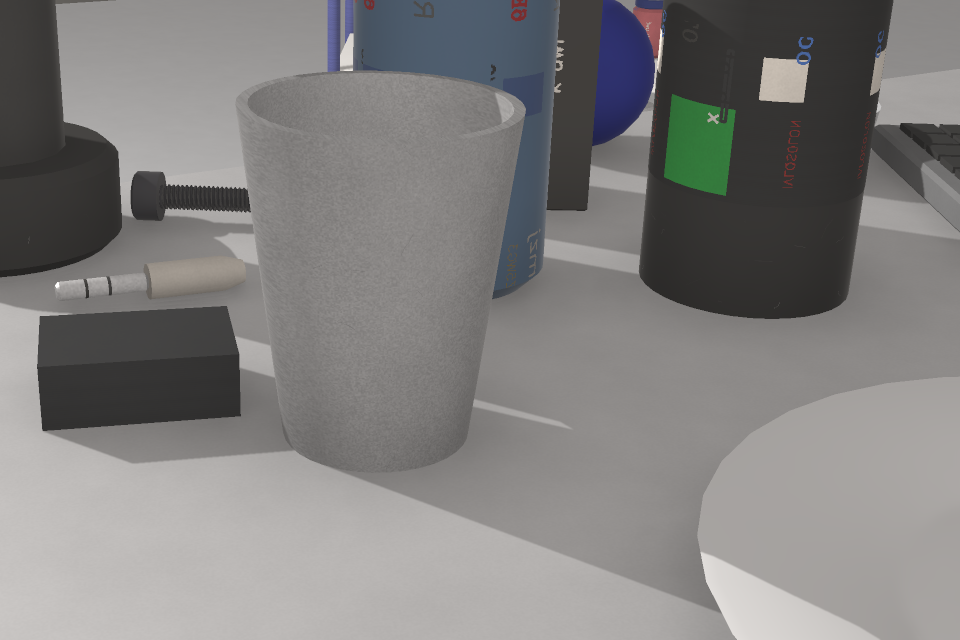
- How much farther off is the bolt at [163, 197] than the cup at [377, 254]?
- approx. 204mm
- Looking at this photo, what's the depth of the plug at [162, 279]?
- approx. 477mm
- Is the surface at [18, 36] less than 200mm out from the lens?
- no
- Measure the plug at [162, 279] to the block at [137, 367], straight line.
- approx. 90mm
